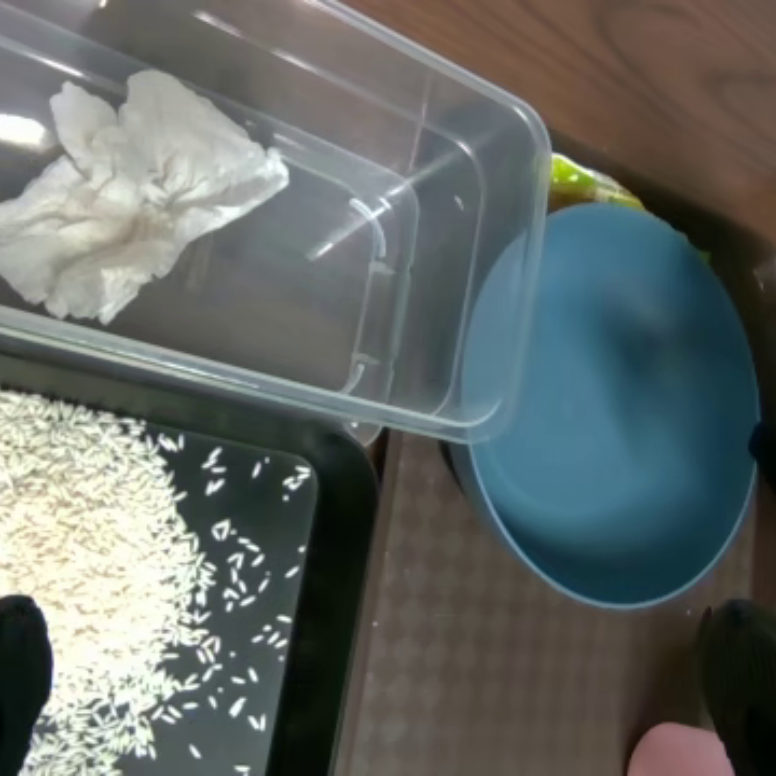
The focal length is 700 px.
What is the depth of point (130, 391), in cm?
28.2
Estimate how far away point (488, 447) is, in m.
0.364
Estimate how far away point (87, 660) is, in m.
0.270
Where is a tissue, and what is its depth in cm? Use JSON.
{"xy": [160, 173], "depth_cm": 27.1}
